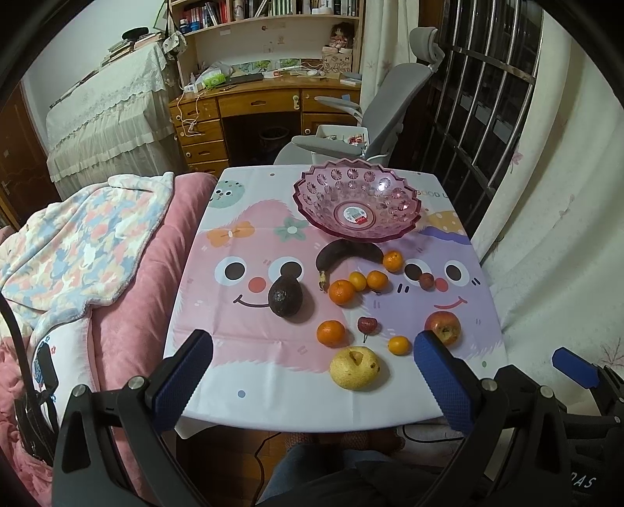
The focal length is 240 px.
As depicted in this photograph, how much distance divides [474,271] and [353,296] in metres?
0.307

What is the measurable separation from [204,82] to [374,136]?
1175mm

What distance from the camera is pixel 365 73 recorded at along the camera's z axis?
0.883 metres

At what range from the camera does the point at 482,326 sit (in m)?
0.381

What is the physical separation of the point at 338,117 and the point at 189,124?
926mm

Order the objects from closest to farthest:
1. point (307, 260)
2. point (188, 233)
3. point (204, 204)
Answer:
1. point (307, 260)
2. point (188, 233)
3. point (204, 204)

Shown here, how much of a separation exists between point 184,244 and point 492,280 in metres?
0.890

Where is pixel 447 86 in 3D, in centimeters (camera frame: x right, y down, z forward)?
(55.3, -71.8, 64.8)

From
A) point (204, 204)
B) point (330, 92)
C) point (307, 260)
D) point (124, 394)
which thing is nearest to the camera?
point (124, 394)

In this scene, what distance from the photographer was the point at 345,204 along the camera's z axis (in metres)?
0.561

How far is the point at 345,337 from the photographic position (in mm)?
385

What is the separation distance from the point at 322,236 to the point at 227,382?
34.2 centimetres

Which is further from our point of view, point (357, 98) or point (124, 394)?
point (357, 98)

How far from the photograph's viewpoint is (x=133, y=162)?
1232 mm

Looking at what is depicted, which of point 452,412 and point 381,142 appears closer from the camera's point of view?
point 452,412

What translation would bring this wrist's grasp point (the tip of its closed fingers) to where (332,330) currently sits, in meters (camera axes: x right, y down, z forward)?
(0.032, 0.064, 0.221)

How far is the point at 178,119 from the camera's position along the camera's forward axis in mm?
1133

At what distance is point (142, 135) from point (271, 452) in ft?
6.242

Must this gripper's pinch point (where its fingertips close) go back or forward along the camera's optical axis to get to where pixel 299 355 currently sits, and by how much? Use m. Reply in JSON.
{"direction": "forward", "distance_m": 0.237}

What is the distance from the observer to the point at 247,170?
0.655m

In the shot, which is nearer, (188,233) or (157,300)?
(157,300)

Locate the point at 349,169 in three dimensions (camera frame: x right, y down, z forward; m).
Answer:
(0.097, -0.239, 0.566)

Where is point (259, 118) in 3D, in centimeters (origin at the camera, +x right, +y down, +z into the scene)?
(-37.9, -108.5, 151.5)

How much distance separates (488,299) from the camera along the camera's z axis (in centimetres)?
41.3

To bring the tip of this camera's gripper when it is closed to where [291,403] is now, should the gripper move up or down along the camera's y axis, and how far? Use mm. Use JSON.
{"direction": "down", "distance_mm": 179}

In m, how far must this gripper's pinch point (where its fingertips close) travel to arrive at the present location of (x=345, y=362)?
0.209

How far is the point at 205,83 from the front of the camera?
108.7 cm
